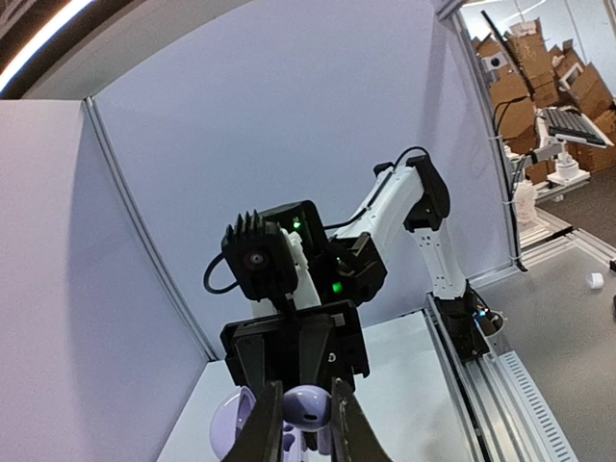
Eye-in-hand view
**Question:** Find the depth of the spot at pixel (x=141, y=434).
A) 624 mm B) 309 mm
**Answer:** A

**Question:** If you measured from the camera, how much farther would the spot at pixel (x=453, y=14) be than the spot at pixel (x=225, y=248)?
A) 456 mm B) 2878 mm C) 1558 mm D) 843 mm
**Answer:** A

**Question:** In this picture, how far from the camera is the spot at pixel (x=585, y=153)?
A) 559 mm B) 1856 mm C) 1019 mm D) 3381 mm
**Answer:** B

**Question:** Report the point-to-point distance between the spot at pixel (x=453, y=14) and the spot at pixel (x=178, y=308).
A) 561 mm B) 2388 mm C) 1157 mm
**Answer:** C

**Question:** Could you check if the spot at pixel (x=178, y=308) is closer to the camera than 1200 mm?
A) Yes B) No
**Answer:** A

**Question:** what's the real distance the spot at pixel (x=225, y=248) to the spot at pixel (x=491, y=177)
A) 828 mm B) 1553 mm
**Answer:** A

